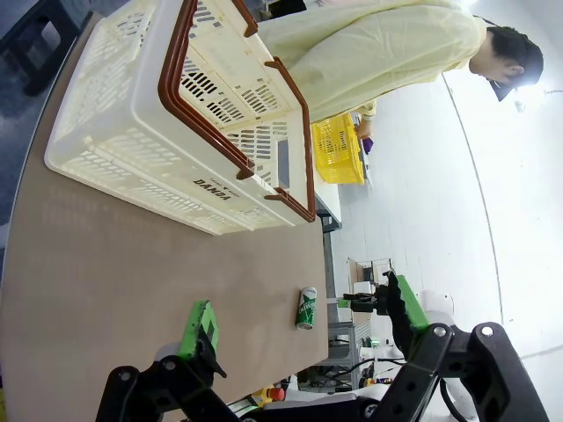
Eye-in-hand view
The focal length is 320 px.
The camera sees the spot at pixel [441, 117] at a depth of 4.4m.
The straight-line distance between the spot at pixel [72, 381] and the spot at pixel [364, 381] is 2.8m.
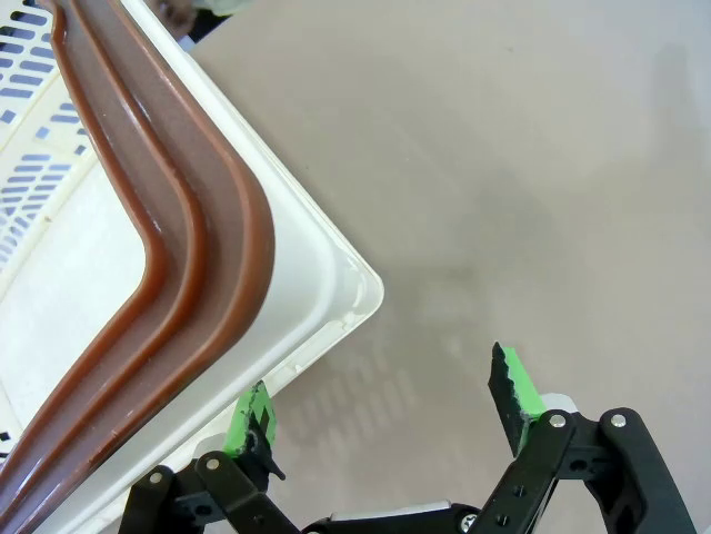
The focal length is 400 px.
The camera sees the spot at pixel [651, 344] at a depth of 0.2m.
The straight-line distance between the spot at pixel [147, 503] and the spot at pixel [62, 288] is 0.3m.
